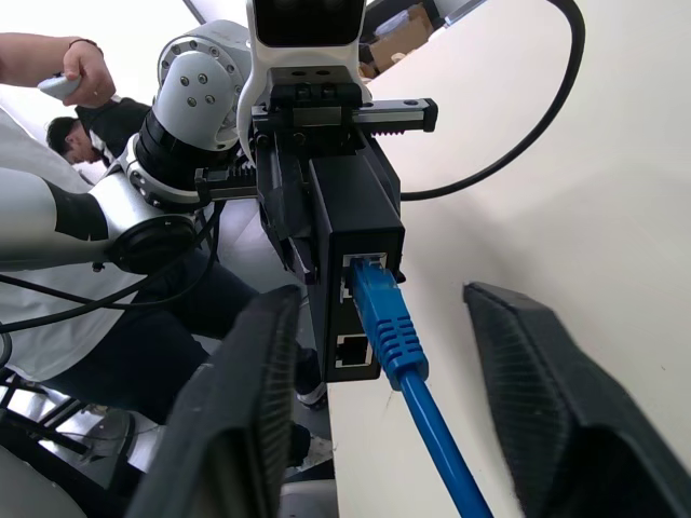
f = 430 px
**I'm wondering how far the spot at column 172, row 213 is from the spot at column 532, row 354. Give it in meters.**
0.291 m

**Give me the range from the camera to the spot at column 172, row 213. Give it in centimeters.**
31.1 cm

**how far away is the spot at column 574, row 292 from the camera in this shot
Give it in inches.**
9.6 in

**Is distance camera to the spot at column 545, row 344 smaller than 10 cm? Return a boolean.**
true

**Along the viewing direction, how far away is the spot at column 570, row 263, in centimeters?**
25.8 cm

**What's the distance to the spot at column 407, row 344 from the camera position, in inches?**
3.9 in

